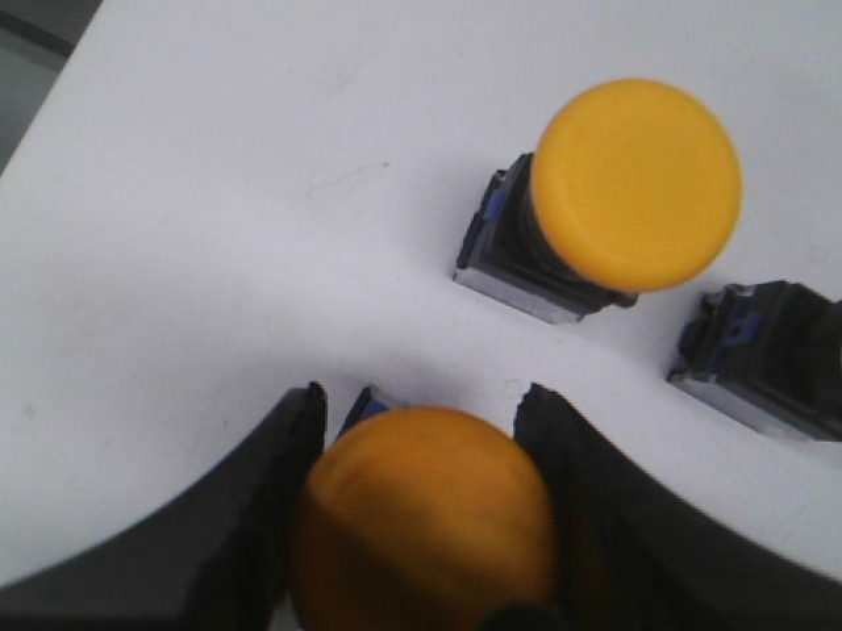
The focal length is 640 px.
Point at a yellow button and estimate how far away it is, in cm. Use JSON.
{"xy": [636, 176], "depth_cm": 11.4}
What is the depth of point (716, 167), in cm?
11.6
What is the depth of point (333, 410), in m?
0.176
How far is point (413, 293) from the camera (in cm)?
18.3
